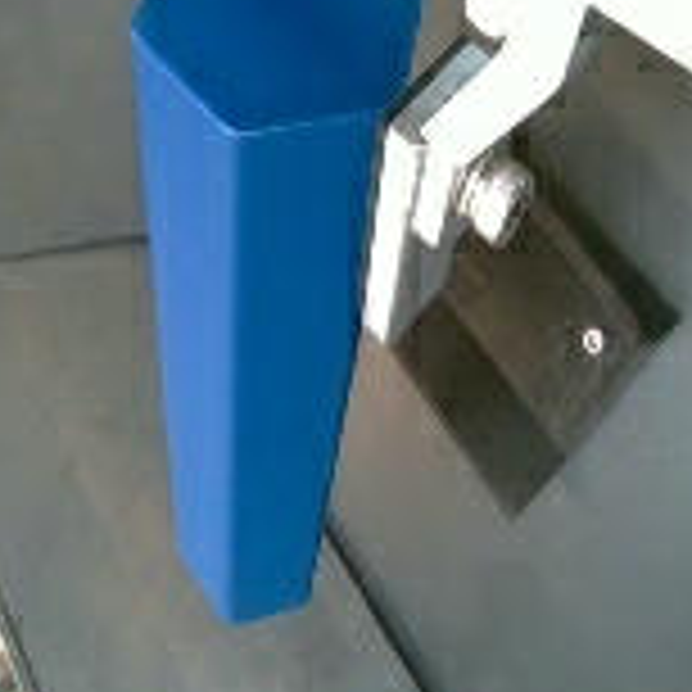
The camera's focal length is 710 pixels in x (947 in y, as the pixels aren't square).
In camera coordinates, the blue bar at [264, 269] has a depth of 12.4 cm.
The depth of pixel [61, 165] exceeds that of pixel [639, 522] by 13.3 cm.
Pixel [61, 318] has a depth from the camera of 53.0 cm.
